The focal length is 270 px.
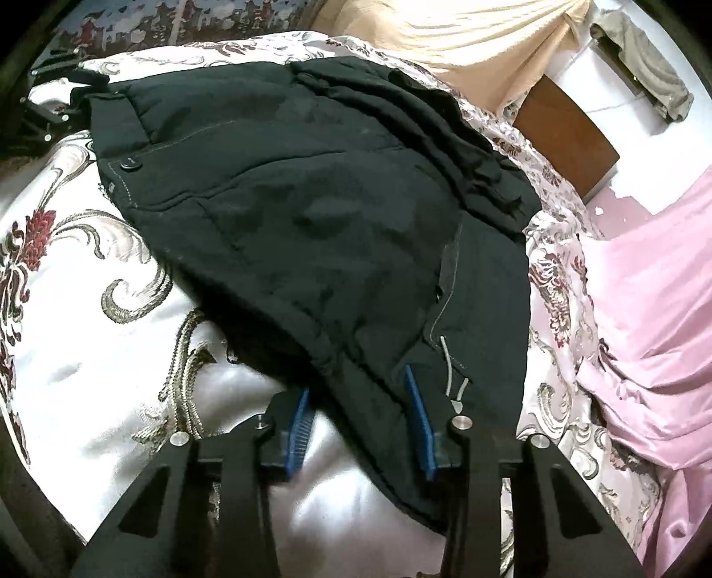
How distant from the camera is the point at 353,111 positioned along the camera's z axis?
1.031 ft

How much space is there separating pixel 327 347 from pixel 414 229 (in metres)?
0.10

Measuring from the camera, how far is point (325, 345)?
0.344 ft

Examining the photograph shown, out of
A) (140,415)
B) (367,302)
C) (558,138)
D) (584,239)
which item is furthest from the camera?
(558,138)

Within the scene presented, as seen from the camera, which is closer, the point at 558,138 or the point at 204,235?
the point at 204,235

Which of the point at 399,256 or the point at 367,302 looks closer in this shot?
the point at 367,302

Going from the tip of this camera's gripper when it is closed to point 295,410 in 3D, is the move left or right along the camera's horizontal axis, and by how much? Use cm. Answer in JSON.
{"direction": "left", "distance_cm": 2.1}

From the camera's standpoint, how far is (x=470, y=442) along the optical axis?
6.5 cm

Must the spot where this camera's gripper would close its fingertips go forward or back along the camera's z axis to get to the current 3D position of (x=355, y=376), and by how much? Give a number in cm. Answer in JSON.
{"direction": "back", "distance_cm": 2.2}

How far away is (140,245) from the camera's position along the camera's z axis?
8.4cm

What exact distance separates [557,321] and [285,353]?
0.35m

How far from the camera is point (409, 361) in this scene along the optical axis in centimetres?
12.9

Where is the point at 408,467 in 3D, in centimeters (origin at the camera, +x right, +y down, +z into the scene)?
(2.0, 6.4, 9.1)

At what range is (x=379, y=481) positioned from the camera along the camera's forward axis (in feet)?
0.29

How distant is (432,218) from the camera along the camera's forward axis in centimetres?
20.2

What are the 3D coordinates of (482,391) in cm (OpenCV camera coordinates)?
(7.1, 5.1, 13.8)

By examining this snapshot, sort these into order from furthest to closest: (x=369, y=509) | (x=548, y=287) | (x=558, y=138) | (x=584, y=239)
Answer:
(x=558, y=138), (x=584, y=239), (x=548, y=287), (x=369, y=509)

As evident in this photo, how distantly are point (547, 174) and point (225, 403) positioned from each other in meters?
1.25

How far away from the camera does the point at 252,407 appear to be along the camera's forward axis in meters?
0.09

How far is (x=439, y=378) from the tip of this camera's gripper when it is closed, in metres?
0.04

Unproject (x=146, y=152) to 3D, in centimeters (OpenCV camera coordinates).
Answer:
(-12.5, -8.8, 10.8)

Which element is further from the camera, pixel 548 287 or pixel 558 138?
pixel 558 138

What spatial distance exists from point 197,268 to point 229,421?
5.6 cm

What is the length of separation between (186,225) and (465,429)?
132 millimetres

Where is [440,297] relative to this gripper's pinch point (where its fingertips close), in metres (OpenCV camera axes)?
(0.052, -0.039, 0.040)

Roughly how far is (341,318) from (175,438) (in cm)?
8.1

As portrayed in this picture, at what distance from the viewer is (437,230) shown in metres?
0.20
